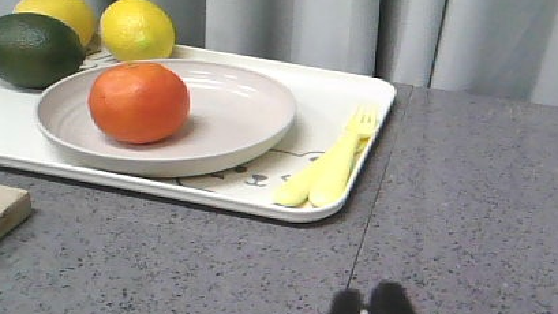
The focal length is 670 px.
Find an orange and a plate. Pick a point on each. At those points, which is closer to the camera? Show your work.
Orange: at (139, 100), depth ≈ 49.9 cm
Plate: at (242, 111), depth ≈ 60.8 cm
Depths: 49.9 < 60.8
Closer to the camera: orange
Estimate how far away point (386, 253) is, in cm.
42.9
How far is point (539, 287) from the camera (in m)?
0.407
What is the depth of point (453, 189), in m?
0.511
